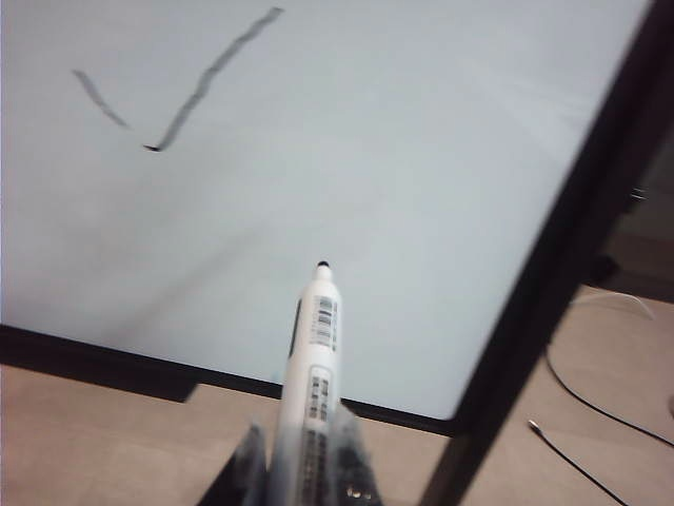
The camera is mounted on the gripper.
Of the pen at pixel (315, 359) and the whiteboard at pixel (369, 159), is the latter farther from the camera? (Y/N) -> Y
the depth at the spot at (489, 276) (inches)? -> 12.9
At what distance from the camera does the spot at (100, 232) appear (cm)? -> 34.3
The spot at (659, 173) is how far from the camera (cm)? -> 194.1
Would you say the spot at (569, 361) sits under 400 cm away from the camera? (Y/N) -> Y
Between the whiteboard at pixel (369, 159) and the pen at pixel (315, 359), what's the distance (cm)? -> 19.9
